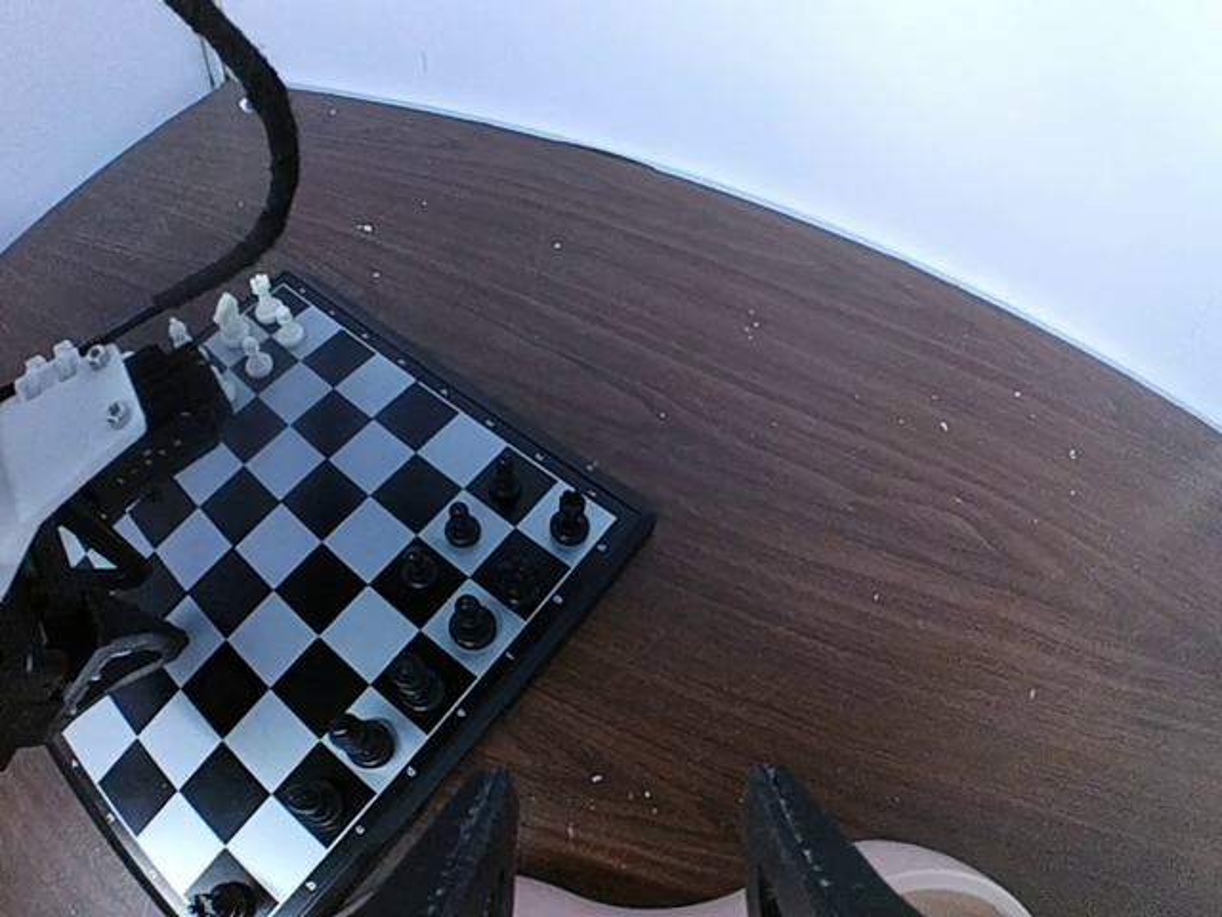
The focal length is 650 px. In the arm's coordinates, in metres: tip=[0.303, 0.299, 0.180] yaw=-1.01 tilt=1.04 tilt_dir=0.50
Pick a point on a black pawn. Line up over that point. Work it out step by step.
Black pawn: at (367, 740)
Where the gripper would land: (591, 839)
Offset right in the picture ≈ -0.085 m
Offset up in the picture ≈ 0.031 m
Picture right, in the arm's axes = (cos(yaw), sin(yaw)) = (cos(-1.01), sin(-1.01)) = (0.532, -0.847)
Picture up, in the arm's axes = (-sin(yaw), cos(yaw)) = (0.847, 0.532)
Move = offset right × picture right + offset up × picture up = -0.085 × (0.532, -0.847) + 0.031 × (0.847, 0.532) = (-0.019, 0.088) m
Goal = tip + move = (0.303, 0.299) + (-0.019, 0.088) = (0.284, 0.387) m
Length of the move = √((-0.019)² + 0.088²) = 0.090 m
Lined up before moving (within 0.02 m)? 0.090 ≥ 0.02, so no
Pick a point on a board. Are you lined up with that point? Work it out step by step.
Board: at (346, 457)
Where the gripper would land: (591, 839)
Offset right in the picture ≈ -0.121 m
Offset up in the picture ≈ 0.165 m
Picture right, in the arm's axes = (cos(yaw), sin(yaw)) = (cos(-1.01), sin(-1.01)) = (0.532, -0.847)
Picture up, in the arm's axes = (-sin(yaw), cos(yaw)) = (0.847, 0.532)
Move = offset right × picture right + offset up × picture up = -0.121 × (0.532, -0.847) + 0.165 × (0.847, 0.532) = (0.075, 0.190) m
Goal = tip + move = (0.303, 0.299) + (0.075, 0.190) = (0.378, 0.489) m
Length of the move = √(0.075² + 0.190²) = 0.204 m
Lined up (within 0.02 m)? 0.204 ≥ 0.02, so no
